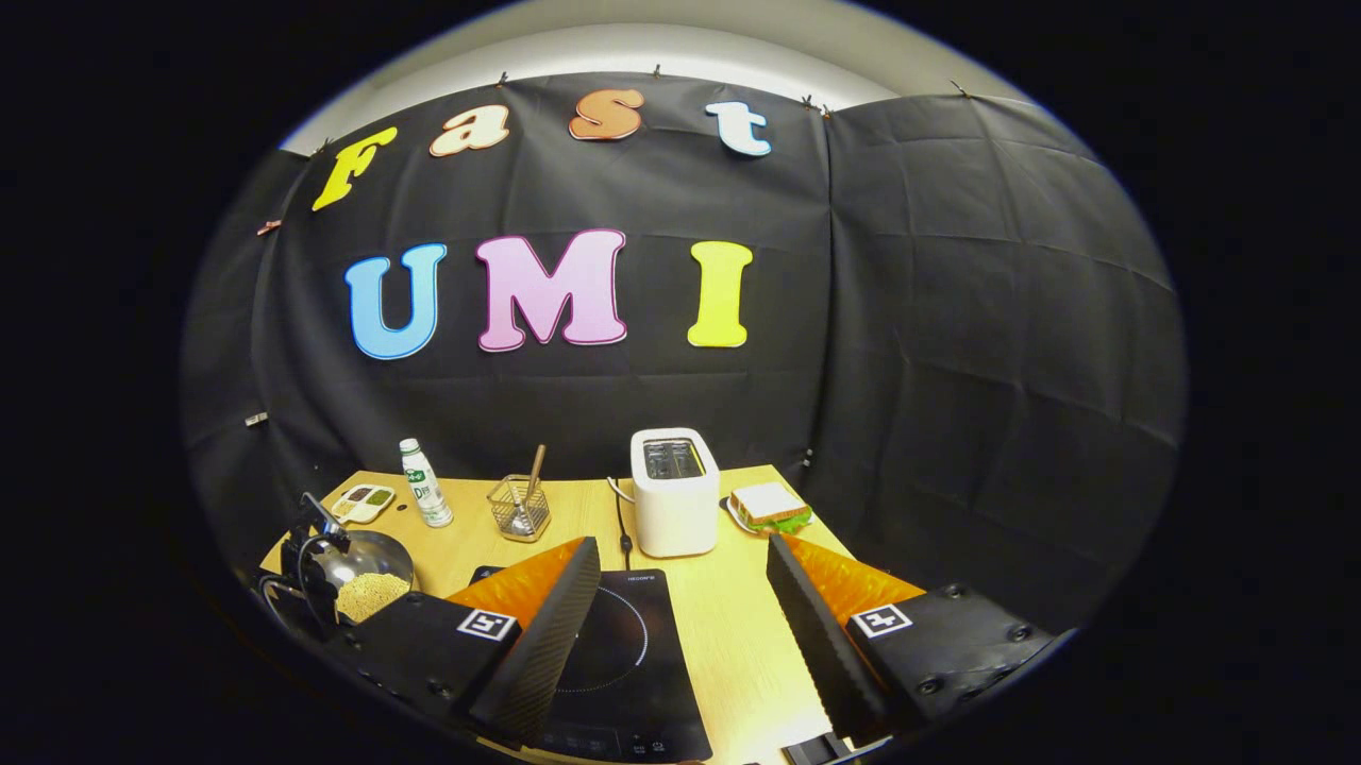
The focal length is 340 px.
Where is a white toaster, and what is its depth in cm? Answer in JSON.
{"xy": [668, 449], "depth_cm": 56.3}
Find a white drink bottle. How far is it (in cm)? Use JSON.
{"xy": [437, 513], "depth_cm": 49.5}
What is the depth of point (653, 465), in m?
0.50
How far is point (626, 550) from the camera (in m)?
0.48
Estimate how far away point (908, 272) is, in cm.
68.8
